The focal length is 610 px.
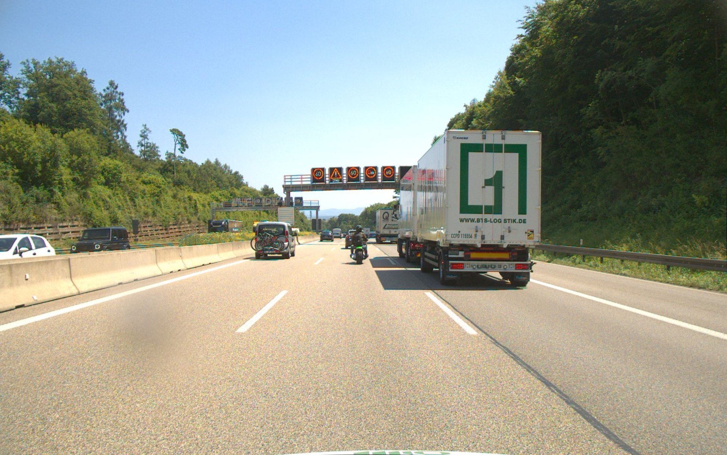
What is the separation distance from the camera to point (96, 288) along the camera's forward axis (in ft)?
47.9

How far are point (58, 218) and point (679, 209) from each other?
5579cm

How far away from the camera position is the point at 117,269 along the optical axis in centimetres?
1639

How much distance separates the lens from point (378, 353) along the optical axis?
7373 mm

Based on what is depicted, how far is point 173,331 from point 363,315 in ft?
10.6

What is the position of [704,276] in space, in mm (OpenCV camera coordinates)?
(9322, 1382, 16987)

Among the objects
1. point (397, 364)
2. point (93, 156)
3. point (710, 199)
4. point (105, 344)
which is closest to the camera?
point (397, 364)

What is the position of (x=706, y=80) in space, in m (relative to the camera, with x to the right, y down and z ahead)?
(19.81, -7.98, 35.91)

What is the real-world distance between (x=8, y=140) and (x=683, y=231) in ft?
179

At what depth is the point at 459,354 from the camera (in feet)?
24.0

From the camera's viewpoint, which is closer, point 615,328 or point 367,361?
point 367,361

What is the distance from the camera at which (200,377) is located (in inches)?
242

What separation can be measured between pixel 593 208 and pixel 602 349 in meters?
32.2

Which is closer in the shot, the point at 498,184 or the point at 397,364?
the point at 397,364

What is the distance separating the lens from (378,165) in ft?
218

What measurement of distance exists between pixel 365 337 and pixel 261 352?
165cm

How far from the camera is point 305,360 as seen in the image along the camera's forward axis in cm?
700

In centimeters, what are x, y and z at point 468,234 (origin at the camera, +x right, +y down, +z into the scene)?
(253, 27, 1565)

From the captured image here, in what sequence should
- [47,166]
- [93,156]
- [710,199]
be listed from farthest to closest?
[93,156], [47,166], [710,199]

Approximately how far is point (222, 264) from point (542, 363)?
795 inches

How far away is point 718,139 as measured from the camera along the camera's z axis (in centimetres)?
3262

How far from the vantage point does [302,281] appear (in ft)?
56.4

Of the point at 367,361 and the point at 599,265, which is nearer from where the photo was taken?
the point at 367,361
